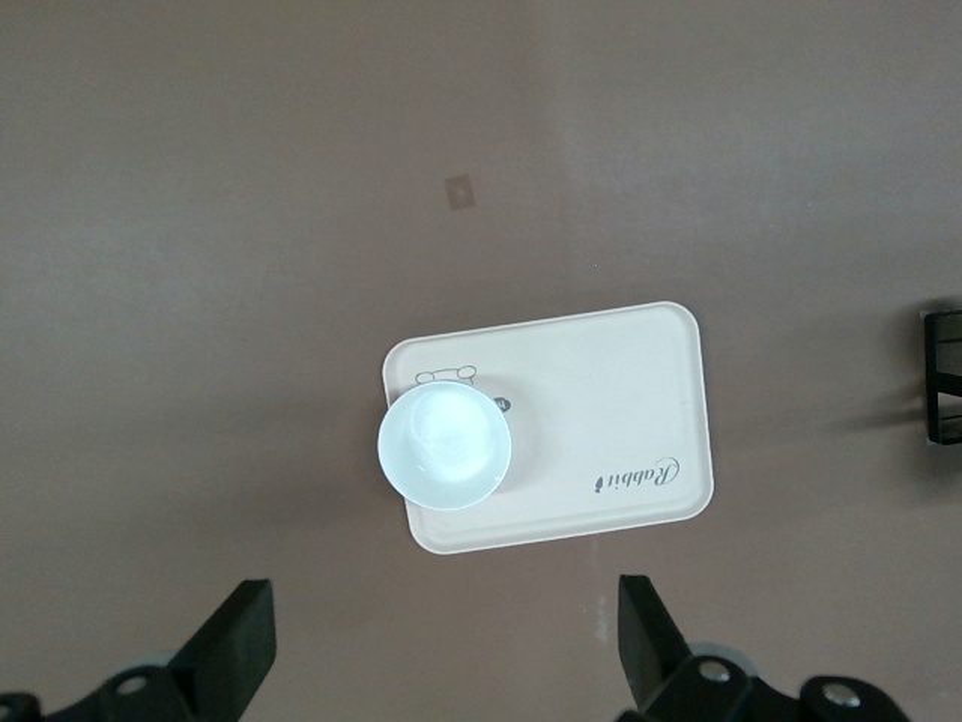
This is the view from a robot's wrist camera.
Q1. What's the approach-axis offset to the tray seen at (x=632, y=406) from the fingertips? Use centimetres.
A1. 40.8 centimeters

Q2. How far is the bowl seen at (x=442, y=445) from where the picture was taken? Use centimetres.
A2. 56.2 centimeters

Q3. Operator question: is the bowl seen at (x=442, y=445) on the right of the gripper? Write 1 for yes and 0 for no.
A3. 0

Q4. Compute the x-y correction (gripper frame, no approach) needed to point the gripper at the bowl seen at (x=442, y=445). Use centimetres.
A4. Left 3.2 centimeters and down 4.8 centimeters

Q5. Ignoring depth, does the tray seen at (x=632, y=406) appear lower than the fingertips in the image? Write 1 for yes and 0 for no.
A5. 0

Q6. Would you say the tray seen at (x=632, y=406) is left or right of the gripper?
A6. Right

